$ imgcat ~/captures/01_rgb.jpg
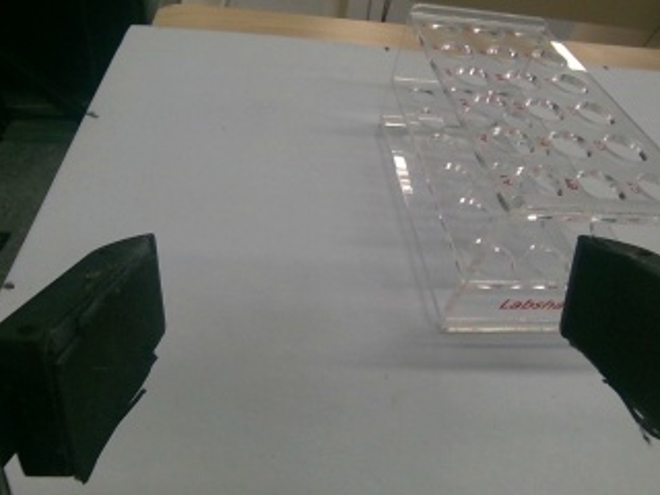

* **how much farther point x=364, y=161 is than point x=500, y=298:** 0.08 meters.
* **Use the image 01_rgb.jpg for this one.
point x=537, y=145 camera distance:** 0.17 meters.
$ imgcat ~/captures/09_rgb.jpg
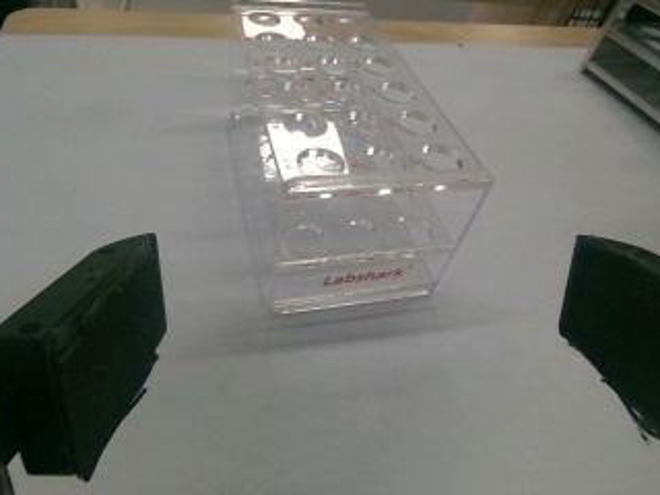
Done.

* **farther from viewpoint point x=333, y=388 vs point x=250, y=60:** Point x=250, y=60.
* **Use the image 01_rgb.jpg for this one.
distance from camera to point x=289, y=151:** 0.26 meters.
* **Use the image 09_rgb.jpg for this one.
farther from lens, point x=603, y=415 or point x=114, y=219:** Point x=114, y=219.
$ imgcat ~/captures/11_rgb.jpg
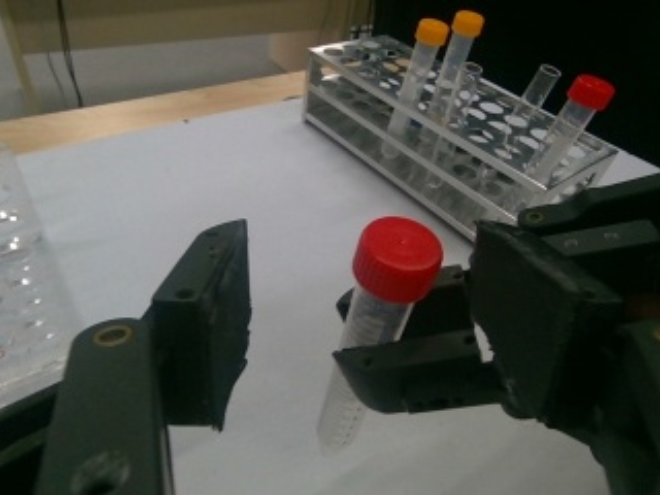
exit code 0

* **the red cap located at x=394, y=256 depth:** 0.10 meters.
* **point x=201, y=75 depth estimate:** 2.09 meters.
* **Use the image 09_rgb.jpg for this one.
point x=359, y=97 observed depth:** 0.20 meters.
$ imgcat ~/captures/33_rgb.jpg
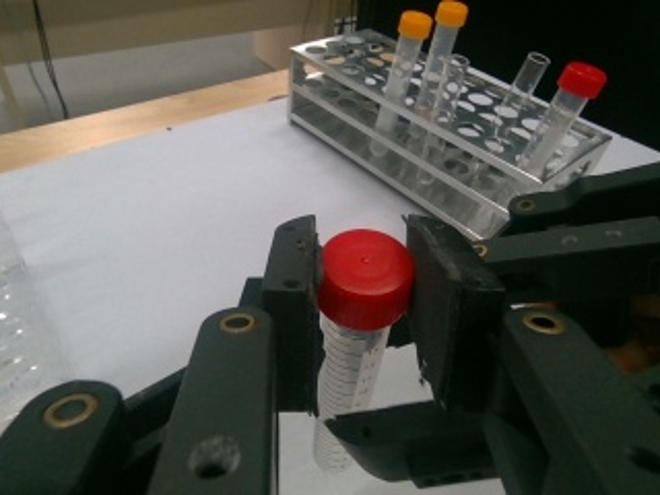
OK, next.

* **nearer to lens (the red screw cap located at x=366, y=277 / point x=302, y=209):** The red screw cap located at x=366, y=277.
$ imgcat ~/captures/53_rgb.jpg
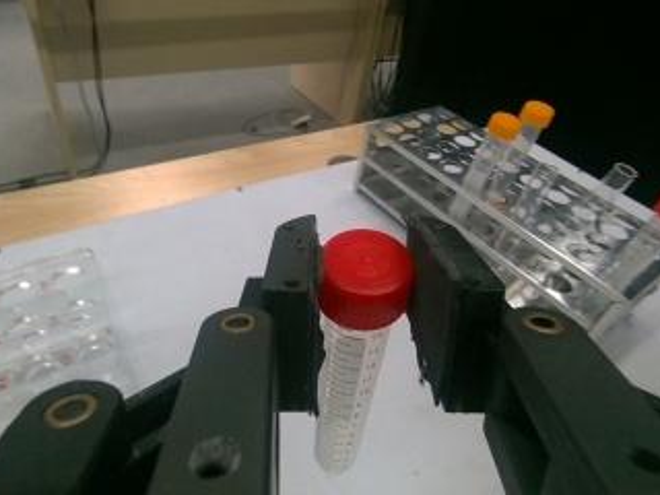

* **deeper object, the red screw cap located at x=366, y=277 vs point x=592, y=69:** Point x=592, y=69.
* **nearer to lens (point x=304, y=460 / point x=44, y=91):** Point x=304, y=460.
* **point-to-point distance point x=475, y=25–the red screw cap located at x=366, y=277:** 1.45 meters.
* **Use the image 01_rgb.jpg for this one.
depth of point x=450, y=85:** 0.19 meters.
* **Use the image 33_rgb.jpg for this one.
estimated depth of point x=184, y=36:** 1.48 meters.
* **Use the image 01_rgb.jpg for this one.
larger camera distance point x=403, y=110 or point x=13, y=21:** Point x=13, y=21.
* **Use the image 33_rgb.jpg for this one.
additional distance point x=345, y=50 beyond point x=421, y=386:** 0.15 meters.
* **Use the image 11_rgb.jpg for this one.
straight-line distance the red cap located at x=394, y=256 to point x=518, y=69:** 1.24 meters.
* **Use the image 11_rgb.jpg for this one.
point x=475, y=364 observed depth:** 0.11 meters.
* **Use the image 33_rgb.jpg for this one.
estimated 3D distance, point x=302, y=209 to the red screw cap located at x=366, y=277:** 0.27 meters.
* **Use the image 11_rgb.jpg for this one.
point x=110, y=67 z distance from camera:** 2.03 meters.
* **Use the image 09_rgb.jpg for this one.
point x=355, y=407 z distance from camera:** 0.17 meters.
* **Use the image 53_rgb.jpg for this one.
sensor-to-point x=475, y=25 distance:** 1.31 meters.
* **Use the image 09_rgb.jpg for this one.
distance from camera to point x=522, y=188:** 0.29 meters.
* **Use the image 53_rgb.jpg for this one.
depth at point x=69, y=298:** 0.22 meters.
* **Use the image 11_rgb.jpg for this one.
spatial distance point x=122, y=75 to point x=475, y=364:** 2.26 meters.
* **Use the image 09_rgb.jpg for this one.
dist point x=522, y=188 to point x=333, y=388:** 0.19 meters.
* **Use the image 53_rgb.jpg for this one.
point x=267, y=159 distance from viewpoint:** 0.51 meters.
